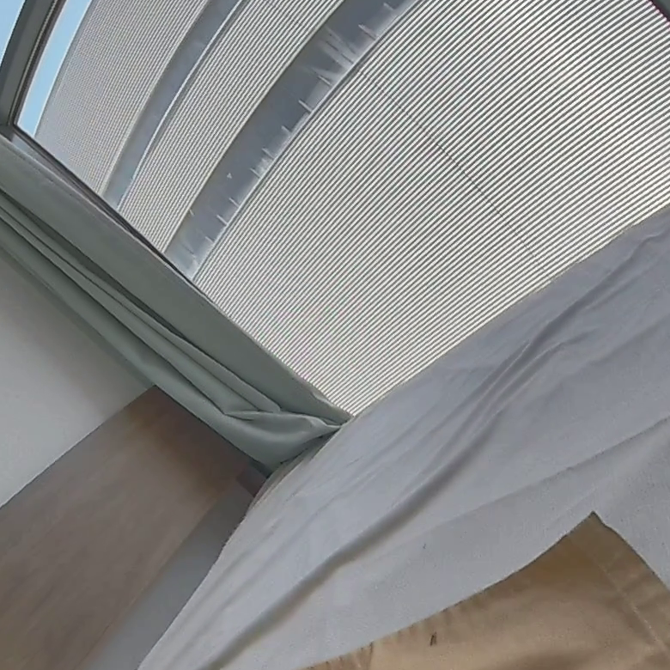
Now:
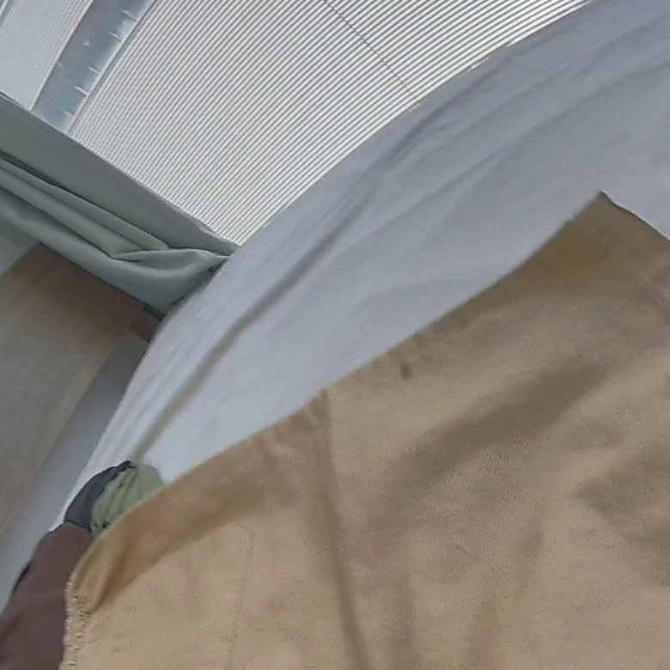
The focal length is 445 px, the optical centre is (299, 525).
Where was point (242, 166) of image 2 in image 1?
[361, 336]
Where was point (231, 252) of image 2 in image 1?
[341, 423]
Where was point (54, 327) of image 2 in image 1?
[160, 474]
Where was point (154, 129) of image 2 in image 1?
[277, 291]
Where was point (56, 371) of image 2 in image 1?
[155, 519]
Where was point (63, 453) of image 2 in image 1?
[148, 606]
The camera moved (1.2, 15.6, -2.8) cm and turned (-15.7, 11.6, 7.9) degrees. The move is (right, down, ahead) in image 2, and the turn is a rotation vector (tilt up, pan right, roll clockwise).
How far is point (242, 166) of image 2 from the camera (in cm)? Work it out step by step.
In image 1: (361, 336)
Lens distortion: too large to triangulate
Depth by eye ~ 96.8 cm
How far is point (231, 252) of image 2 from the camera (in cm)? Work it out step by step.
In image 1: (341, 423)
Lens distortion: too large to triangulate
Depth by eye ~ 111.0 cm
